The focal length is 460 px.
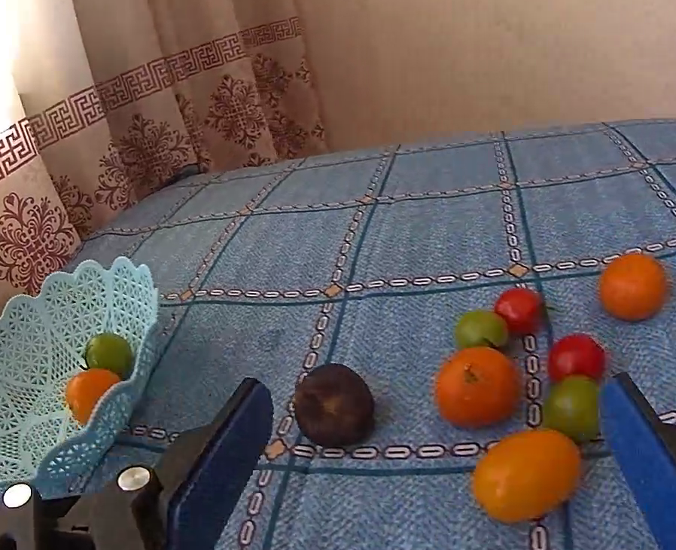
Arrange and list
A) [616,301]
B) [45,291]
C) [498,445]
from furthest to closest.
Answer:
[45,291] > [616,301] > [498,445]

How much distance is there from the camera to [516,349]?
0.232 metres

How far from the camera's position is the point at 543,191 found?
1.153 feet

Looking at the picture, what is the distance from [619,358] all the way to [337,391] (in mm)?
142

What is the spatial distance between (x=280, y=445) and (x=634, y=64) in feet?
3.625

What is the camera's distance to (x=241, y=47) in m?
0.753

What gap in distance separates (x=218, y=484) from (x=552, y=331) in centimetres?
20.5

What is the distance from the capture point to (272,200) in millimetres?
469

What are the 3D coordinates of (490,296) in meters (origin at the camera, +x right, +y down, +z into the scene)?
(0.092, 0.013, 0.271)

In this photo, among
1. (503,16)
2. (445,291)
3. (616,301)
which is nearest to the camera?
(616,301)

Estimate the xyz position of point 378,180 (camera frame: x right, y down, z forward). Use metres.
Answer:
(0.039, -0.093, 0.453)

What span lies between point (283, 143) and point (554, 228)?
0.963 metres

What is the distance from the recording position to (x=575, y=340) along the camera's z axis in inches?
7.56

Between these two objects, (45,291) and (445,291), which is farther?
(45,291)

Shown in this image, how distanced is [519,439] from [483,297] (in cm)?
12.7

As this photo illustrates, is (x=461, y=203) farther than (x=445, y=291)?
Yes

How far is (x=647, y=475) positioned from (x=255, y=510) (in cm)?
17.5

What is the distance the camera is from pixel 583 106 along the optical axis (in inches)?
37.20

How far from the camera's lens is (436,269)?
307 mm

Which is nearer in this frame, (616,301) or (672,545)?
(672,545)

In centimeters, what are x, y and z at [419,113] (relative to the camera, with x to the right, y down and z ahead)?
(19.4, -40.1, 109.3)

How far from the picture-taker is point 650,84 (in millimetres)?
850

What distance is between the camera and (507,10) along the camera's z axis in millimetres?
884
